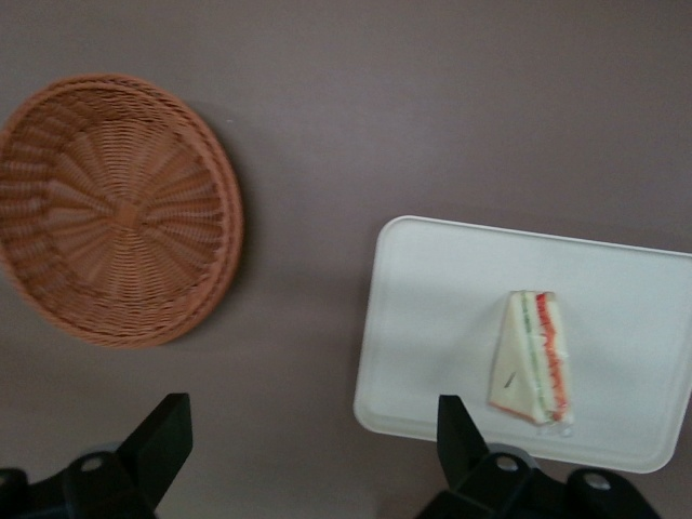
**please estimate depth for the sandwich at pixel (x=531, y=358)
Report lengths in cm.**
around 43.3 centimeters

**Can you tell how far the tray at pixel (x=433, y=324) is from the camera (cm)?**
around 49.3 centimeters

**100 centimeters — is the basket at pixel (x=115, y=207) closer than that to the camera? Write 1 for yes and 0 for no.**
1

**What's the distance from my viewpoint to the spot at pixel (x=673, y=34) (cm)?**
around 42.6 centimeters

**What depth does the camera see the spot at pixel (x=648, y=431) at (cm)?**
around 49.4 centimeters

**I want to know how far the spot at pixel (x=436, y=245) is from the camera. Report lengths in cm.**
around 47.7 centimeters

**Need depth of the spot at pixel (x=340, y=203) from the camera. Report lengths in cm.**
around 48.0 centimeters

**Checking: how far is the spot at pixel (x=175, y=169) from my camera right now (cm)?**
around 47.2 centimeters

